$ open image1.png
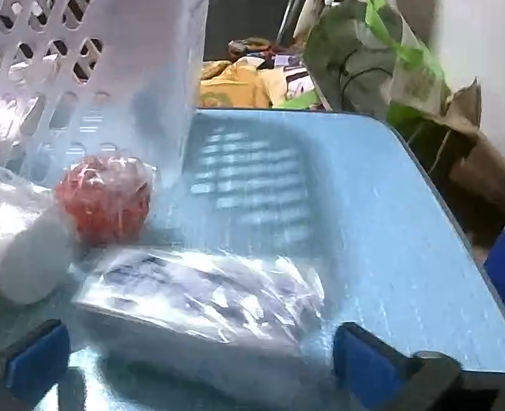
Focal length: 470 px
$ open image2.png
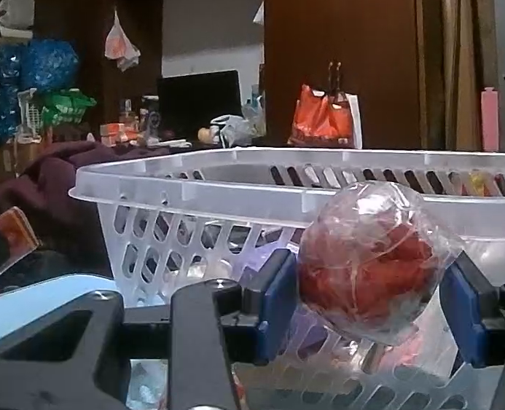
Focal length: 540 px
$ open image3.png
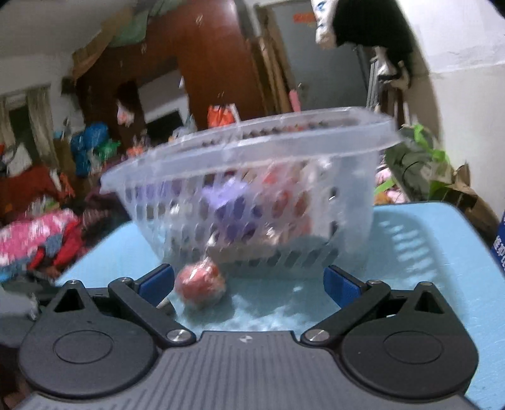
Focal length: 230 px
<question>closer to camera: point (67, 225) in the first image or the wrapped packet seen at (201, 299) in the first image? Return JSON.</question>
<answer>{"answer": "wrapped packet seen at (201, 299) in the first image"}</answer>
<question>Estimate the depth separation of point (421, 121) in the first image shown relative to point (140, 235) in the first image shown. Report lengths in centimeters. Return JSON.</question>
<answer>{"answer_cm": 52.1}</answer>
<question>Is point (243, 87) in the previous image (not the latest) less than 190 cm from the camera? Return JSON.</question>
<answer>{"answer": false}</answer>
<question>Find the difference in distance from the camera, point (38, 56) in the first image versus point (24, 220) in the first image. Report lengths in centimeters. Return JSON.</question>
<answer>{"answer_cm": 3.0}</answer>
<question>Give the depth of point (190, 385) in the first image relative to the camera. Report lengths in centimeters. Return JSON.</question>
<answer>{"answer_cm": 14.5}</answer>
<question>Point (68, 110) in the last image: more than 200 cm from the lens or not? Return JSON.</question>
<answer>{"answer": true}</answer>
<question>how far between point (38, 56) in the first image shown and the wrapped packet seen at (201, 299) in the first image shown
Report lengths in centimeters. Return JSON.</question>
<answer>{"answer_cm": 13.2}</answer>
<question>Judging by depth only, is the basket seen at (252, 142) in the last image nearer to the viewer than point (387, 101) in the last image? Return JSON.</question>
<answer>{"answer": true}</answer>
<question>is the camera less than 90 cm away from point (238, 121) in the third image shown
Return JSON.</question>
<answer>{"answer": false}</answer>
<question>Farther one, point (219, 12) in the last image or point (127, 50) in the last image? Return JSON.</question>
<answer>{"answer": "point (127, 50) in the last image"}</answer>
